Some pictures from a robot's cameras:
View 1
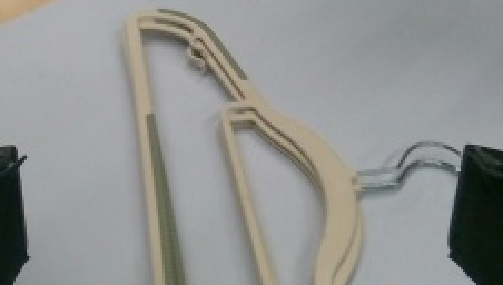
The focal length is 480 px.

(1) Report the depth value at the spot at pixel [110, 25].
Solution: 44.0cm
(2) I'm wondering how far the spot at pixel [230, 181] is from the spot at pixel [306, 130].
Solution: 6.9cm
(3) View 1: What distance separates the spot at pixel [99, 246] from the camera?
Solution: 27.8cm
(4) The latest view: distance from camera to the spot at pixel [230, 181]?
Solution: 32.1cm
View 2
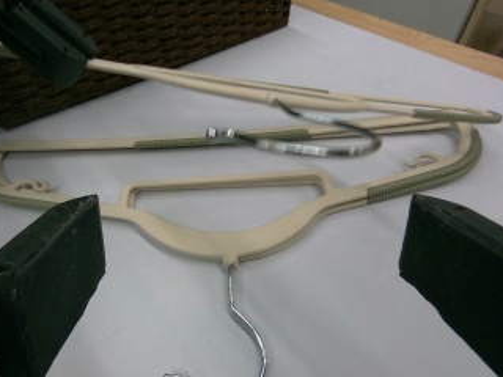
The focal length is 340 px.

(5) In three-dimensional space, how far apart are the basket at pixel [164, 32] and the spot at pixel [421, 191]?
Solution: 28.4cm
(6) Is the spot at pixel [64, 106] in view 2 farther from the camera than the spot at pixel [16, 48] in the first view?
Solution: no
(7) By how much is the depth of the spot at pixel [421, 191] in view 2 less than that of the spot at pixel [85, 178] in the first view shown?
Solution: 4.8cm
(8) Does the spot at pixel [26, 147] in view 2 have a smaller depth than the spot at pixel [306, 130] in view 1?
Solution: yes
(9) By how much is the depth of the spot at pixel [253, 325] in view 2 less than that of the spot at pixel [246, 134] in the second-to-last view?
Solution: 16.3cm
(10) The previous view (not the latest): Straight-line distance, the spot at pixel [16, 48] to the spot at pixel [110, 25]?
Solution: 8.7cm
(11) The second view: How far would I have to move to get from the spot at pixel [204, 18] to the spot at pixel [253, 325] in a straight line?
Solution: 32.3cm
